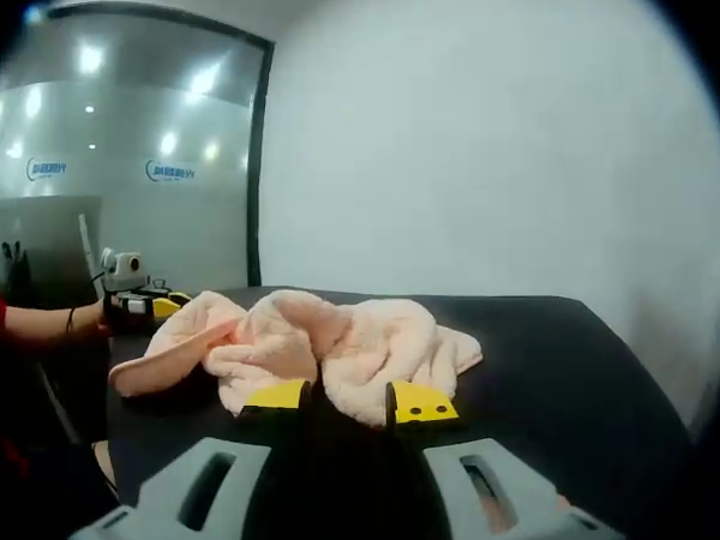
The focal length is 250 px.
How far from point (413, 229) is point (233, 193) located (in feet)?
2.98

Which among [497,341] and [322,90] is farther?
[322,90]

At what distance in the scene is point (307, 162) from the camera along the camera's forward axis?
3.085 feet

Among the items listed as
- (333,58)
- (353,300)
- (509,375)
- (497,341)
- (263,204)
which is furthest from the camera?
(263,204)

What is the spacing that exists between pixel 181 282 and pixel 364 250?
81.7 centimetres

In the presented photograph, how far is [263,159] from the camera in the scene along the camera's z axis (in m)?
1.14

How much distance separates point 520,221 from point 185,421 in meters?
0.67

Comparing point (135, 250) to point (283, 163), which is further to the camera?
point (283, 163)

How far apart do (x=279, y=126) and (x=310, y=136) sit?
284 millimetres

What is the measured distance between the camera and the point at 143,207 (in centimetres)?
75.2

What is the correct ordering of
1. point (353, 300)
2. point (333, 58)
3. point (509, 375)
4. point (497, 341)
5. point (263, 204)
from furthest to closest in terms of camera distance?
point (263, 204) > point (333, 58) > point (353, 300) > point (497, 341) > point (509, 375)

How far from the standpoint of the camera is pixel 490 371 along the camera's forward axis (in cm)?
20.3

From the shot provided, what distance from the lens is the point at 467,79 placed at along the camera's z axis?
52.3 cm

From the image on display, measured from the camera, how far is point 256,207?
116.2cm

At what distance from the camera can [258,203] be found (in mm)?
1168

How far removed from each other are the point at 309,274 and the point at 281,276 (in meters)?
0.19

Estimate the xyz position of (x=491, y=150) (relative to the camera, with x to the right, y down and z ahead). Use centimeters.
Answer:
(33.4, -29.9, 52.6)

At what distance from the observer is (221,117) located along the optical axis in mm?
982

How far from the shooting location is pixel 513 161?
494 millimetres

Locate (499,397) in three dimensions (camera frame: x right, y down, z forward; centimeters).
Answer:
(10.8, 9.9, 15.6)

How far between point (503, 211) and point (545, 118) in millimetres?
281

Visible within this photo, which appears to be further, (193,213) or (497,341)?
(193,213)

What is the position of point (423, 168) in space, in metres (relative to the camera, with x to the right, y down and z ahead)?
(0.178, -0.283, 0.656)
